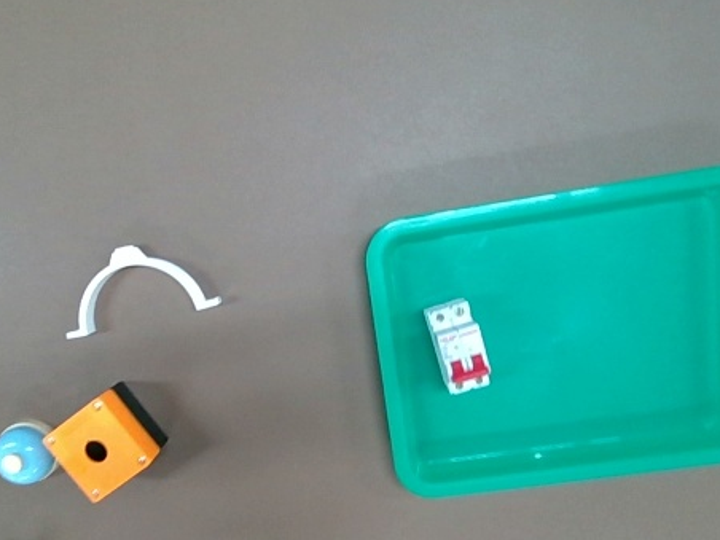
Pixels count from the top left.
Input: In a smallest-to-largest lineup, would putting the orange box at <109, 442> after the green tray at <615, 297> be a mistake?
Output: yes
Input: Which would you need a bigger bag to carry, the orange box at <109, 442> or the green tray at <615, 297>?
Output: the green tray
